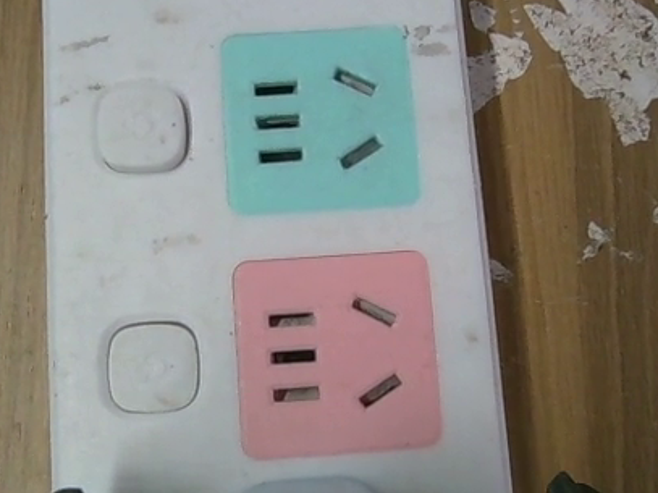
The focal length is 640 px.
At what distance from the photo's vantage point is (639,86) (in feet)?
0.504

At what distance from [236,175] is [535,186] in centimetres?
7.2

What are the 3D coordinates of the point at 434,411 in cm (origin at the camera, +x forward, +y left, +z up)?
(10.5, -1.8, -2.8)

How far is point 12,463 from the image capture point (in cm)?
12.8

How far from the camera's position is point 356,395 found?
10.5 cm

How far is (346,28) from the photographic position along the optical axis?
0.391ft

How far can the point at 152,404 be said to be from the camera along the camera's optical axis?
103mm

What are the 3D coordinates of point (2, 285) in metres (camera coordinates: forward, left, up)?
(0.136, 0.071, -0.008)

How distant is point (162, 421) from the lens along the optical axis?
103 millimetres

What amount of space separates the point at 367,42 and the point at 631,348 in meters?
0.087

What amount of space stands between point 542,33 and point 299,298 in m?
0.094

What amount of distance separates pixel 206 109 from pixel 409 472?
0.072 meters

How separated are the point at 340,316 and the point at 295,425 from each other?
0.020m

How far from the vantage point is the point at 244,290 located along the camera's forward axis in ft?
0.354

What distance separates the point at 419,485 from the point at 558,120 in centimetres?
9.2

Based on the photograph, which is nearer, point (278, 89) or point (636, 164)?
point (278, 89)

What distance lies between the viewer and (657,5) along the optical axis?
0.520ft

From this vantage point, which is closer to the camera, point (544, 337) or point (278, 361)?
point (278, 361)

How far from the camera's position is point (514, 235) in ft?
0.473

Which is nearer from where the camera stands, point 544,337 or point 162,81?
point 162,81

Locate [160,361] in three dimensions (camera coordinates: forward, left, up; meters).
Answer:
(0.105, 0.028, -0.019)
